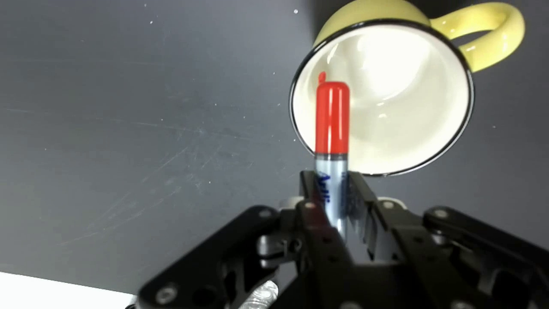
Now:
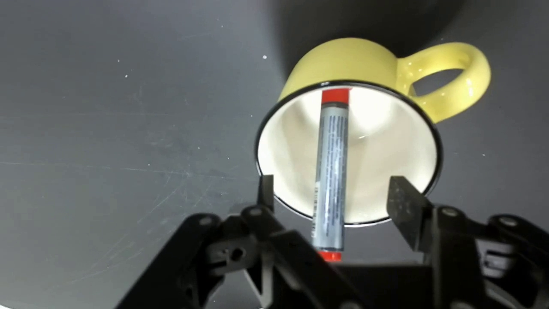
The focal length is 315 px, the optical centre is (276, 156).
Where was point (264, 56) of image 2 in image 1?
[295, 11]
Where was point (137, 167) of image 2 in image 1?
[150, 121]
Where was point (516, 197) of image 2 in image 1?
[517, 172]
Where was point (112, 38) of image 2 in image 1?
out of view
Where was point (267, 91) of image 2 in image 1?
[293, 48]
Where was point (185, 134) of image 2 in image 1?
[203, 89]
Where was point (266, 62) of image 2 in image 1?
[296, 17]
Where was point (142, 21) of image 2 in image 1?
out of view
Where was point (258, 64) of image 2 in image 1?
[288, 19]
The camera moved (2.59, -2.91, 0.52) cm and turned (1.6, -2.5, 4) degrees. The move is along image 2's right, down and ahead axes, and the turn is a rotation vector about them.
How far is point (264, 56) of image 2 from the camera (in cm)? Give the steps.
Match in image 1: (295, 11)
Lens distortion: small
With the camera's turn undone = (295, 11) rotated by (-1.6, 2.5, -4) degrees = (299, 20)
Disparity in y = 20 − 56 = -36 px
Pixels from centre = 20 − 156 = -136 px
Depth = (focal length × move down − pixels from centre × move ahead) ÷ disparity = (315 × (-2.91) − (-136) × 0.52) ÷ (-36) = (-916.65 − (-70.72)) ÷ (-36) = -845.93 ÷ (-36) = 23.5 cm
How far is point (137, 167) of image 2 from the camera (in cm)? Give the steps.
Match in image 1: (150, 121)
Lens distortion: small
With the camera's turn undone = (150, 121) rotated by (-1.6, 2.5, -4) degrees = (164, 139)
Disparity in y = 139 − 167 = -28 px
Pixels from centre = 139 − 156 = -17 px
Depth = (focal length × move down − pixels from centre × move ahead) ÷ disparity = (315 × (-2.91) − (-17) × 0.52) ÷ (-28) = (-916.65 − (-8.84)) ÷ (-28) = -907.81 ÷ (-28) = 32.4 cm
